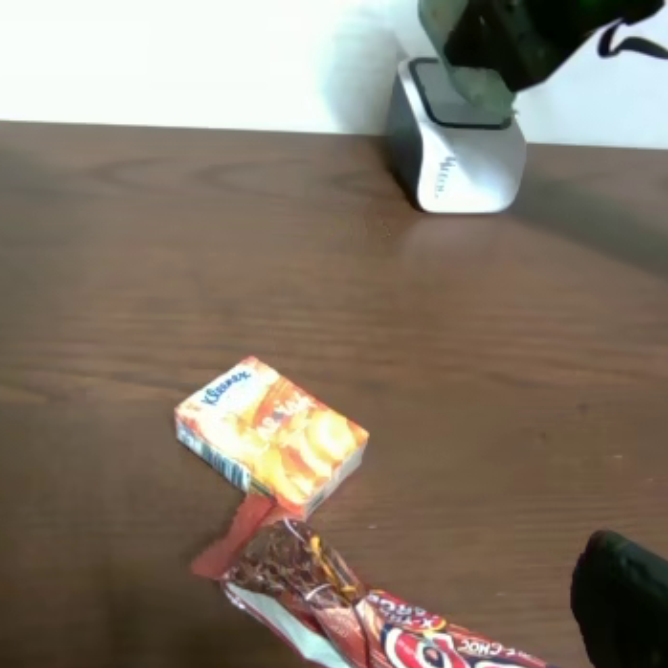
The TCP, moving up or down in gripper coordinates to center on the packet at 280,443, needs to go 8.6 cm down.
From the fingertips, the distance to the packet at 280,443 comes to 17.9 cm.
